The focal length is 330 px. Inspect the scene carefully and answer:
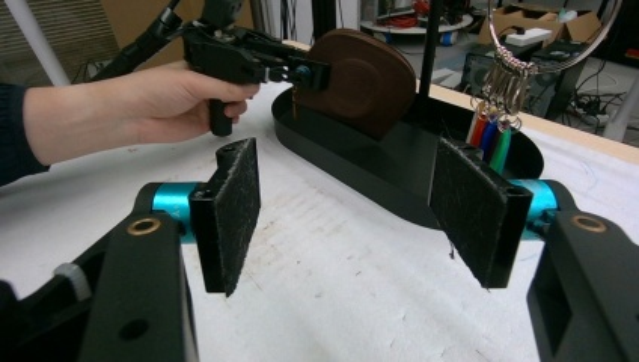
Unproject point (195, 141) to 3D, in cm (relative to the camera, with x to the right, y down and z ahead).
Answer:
(-14.8, -4.7, 39.1)

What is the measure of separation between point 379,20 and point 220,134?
278.8 centimetres

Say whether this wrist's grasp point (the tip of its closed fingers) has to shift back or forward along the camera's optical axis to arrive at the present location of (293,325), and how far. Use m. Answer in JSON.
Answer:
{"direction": "forward", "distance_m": 0.091}

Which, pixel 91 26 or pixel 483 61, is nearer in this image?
pixel 483 61

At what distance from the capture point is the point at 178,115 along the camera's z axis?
1.107ft

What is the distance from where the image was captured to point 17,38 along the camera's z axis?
193.2 cm

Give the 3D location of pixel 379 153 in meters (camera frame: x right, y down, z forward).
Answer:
(0.063, -0.029, 0.344)

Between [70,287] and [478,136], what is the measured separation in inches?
11.18

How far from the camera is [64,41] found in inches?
83.59

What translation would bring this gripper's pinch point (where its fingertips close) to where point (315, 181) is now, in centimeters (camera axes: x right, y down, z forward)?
(-1.2, -0.5, 20.2)

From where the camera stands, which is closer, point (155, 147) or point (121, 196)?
point (121, 196)

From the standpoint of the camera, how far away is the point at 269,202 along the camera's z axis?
29.4 cm

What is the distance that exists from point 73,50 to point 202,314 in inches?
105.53

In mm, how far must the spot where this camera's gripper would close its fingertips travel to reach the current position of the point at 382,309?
125

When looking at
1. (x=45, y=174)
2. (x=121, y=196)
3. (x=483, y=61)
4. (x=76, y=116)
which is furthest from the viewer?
(x=483, y=61)

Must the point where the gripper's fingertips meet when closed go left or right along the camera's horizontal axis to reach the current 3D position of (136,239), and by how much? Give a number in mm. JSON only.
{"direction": "left", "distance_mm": 45}

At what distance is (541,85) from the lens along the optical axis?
144.5 cm

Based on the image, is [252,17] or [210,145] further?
[252,17]

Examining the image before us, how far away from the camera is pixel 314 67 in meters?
0.303

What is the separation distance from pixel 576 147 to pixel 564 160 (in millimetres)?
33

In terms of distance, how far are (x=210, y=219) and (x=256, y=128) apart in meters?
0.343

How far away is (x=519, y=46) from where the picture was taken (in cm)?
145.1

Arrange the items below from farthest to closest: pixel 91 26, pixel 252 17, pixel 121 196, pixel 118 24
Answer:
pixel 91 26
pixel 252 17
pixel 118 24
pixel 121 196

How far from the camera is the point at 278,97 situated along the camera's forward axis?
404 mm

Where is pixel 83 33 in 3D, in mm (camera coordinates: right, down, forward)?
(-1566, -974, 2160)

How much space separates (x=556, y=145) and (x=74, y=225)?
0.472 metres

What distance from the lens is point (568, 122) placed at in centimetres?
159.2
